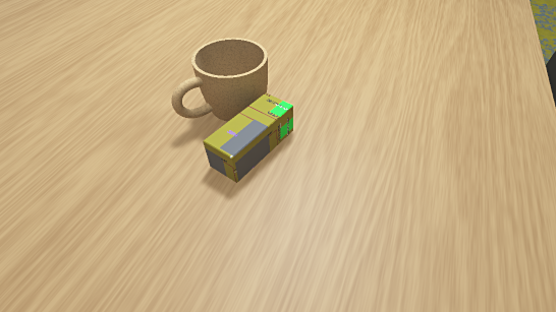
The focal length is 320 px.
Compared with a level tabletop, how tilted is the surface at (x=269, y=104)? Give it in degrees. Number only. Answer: 0
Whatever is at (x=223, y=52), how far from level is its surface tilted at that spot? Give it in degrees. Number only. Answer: 88
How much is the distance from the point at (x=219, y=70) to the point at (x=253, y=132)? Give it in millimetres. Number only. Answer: 124
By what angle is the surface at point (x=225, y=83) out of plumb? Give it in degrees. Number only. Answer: 1
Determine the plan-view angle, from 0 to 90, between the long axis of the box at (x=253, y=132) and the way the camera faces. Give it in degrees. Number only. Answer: 40
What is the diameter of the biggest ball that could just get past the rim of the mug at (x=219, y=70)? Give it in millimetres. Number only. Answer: 71
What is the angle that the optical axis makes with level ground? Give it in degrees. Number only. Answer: 47
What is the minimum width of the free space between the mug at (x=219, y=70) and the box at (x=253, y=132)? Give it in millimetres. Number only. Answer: 7
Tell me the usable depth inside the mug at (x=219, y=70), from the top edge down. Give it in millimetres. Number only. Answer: 60
